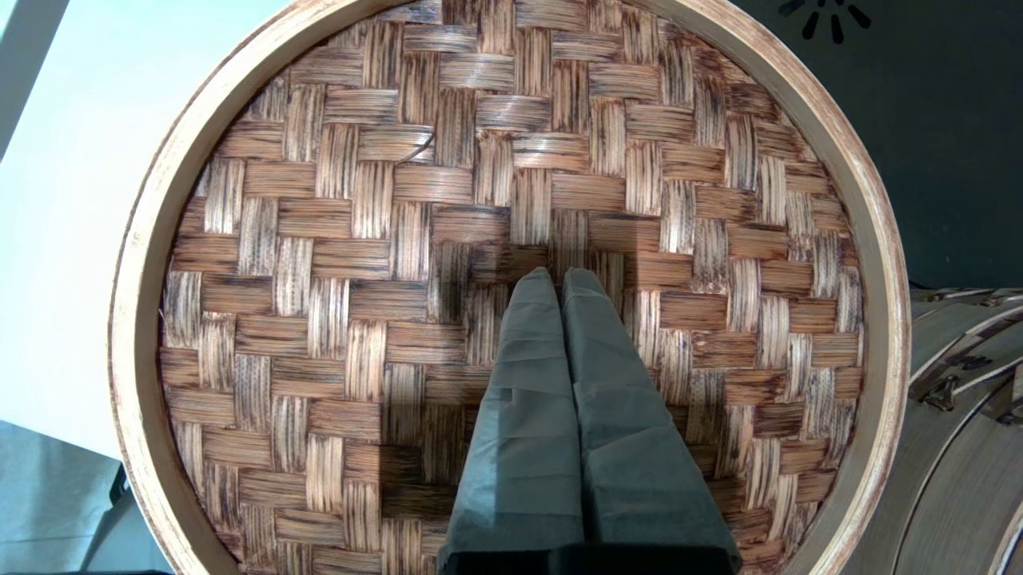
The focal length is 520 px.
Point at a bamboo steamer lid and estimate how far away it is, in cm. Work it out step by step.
Pixel: (352, 264)
Opposite edges: (116, 286), (904, 286)
Size in the image = 904 - 116 = 788 px
Actual size ≈ 24.0 cm
Depth = focal length · actual size / size in the image = 520 · 24.0 / 788 = 15.8 cm
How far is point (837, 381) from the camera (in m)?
0.17
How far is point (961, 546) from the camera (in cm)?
16.6
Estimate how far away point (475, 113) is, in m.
0.16
